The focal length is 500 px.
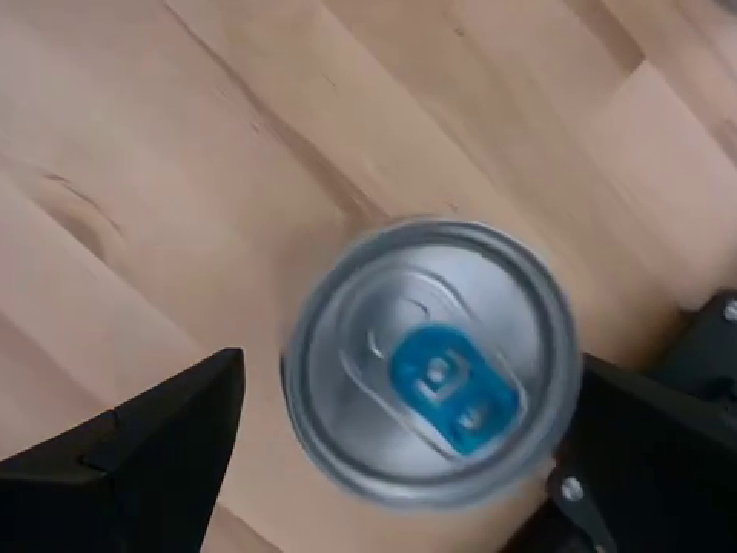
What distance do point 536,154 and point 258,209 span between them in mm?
120

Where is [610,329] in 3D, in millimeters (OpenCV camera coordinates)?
(109, 24, 228)

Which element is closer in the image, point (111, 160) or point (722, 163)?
point (111, 160)

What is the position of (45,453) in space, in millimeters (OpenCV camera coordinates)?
(-41, 22, 61)

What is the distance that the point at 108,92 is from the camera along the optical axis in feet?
0.616

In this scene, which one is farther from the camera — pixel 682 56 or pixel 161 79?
pixel 682 56

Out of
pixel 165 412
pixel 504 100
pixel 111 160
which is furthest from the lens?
pixel 504 100

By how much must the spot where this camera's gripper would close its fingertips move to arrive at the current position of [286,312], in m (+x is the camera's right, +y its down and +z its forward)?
(-0.041, -0.004, 0.096)

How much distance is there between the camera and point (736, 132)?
0.231 m

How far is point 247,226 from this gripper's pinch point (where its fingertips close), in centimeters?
11.3

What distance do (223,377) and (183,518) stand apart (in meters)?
0.024

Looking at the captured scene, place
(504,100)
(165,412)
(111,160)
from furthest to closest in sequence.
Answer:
(504,100), (111,160), (165,412)

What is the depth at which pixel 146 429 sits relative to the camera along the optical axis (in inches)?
2.65

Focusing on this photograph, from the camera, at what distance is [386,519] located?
0.717ft

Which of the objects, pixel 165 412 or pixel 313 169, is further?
pixel 313 169

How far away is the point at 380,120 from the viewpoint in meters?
0.205

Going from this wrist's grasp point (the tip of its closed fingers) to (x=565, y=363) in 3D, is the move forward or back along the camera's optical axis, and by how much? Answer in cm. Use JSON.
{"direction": "back", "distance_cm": 1.9}

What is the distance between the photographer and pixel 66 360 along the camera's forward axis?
0.633ft

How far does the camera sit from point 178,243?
19.6cm

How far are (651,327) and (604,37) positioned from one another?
5.14 inches

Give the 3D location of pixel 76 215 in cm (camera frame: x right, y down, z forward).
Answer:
(-11.4, -2.4, 18.9)

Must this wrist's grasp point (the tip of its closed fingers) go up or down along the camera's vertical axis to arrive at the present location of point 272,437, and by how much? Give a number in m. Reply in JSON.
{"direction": "down", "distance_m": 0.048}

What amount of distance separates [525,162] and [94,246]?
180 millimetres

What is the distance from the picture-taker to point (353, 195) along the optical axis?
0.205m

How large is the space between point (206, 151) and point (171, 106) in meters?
0.021

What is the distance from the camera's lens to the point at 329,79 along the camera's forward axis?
200 millimetres

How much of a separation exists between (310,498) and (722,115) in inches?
9.88
